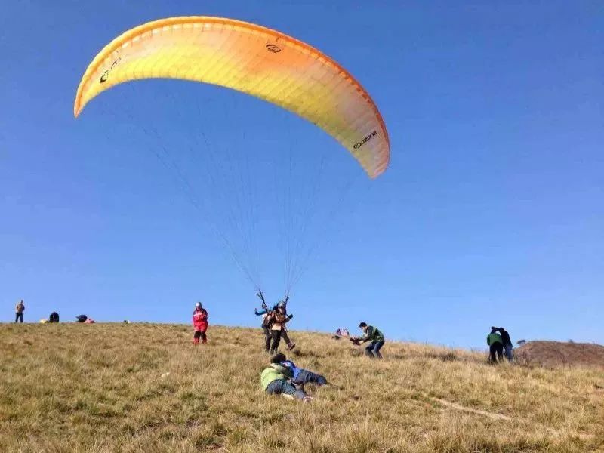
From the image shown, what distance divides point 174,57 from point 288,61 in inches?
115

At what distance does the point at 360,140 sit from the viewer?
15930 millimetres

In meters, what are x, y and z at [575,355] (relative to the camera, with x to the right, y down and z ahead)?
(11.31, 5.32, 21.38)

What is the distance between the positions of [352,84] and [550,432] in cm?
968

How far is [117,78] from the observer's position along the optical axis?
13008 mm

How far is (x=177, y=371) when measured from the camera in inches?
511

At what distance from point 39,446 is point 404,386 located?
8388mm

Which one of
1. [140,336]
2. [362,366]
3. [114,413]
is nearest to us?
[114,413]

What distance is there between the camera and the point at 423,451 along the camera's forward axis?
21.9 ft

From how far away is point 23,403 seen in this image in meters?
9.41

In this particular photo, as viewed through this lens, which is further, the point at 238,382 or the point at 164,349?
the point at 164,349

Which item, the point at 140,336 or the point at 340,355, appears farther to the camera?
the point at 140,336

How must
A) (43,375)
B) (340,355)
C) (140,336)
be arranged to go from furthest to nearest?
(140,336)
(340,355)
(43,375)

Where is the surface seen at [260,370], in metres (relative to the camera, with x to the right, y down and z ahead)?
(-1.11, 3.81, 13.69)

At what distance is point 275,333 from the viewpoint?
1702 cm

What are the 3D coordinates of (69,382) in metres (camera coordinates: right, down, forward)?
(-5.09, 3.42, 11.34)

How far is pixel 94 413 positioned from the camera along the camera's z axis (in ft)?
30.6

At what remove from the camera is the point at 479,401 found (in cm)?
1177

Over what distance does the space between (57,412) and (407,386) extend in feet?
25.7

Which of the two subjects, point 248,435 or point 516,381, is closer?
point 248,435

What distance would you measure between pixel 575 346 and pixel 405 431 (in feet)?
56.4

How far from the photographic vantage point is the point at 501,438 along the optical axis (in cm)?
743

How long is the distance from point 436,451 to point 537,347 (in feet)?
58.3
